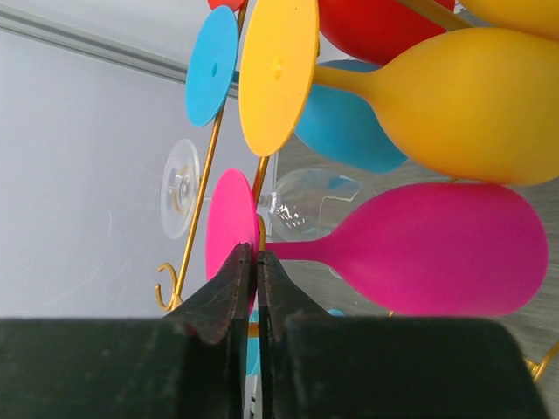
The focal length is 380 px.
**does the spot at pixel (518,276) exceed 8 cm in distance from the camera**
yep

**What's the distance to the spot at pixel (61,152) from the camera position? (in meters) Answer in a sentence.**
In this image, the depth of the spot at pixel (61,152) is roughly 0.621 m.

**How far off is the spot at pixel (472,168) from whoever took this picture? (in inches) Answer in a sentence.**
The range from the camera to the spot at pixel (472,168) is 7.0 in.

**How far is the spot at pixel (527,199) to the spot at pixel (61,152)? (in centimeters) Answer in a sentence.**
The direct distance between the spot at pixel (527,199) and the spot at pixel (61,152) works out to 66.7 cm.

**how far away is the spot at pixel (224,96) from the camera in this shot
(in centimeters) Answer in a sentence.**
The distance from the camera to the spot at pixel (224,96) is 21.6 cm.

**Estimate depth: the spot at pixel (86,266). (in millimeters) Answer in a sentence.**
The range from the camera to the spot at pixel (86,266) is 642 mm.

